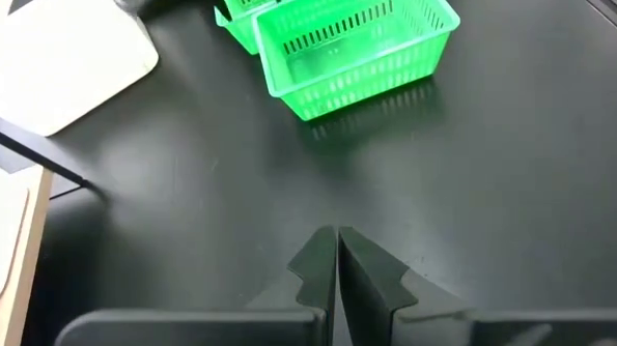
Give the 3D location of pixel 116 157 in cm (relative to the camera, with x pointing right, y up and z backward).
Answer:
(-20.8, 1.6, -36.1)

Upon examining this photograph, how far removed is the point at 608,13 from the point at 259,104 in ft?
1.027

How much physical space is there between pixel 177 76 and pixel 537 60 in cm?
36.5

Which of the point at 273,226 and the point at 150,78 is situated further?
the point at 150,78

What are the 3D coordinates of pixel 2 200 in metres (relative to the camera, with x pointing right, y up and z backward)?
(-0.260, -0.023, -0.279)

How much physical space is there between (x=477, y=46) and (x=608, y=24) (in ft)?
0.324

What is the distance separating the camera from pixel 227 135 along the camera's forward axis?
334 mm

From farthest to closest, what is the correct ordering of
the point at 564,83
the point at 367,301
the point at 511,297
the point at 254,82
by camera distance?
the point at 254,82 → the point at 564,83 → the point at 511,297 → the point at 367,301

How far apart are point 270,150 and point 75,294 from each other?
22.1 cm

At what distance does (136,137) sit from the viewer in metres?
0.368

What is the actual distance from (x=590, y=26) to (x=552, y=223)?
0.183 meters

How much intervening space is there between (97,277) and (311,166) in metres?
0.219

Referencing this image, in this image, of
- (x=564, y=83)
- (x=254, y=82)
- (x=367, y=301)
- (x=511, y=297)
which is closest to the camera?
(x=367, y=301)

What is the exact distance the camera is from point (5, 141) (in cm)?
28.9

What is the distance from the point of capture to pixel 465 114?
277 millimetres

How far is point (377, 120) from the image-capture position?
0.972ft

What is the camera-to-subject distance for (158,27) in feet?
1.491

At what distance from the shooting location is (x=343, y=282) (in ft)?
0.289

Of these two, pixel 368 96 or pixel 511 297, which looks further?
pixel 368 96

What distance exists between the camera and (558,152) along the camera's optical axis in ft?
0.800

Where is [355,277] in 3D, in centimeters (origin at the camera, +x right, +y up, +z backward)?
(1.1, -2.5, -7.9)

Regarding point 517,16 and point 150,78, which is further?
point 150,78

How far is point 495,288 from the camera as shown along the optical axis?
216 millimetres
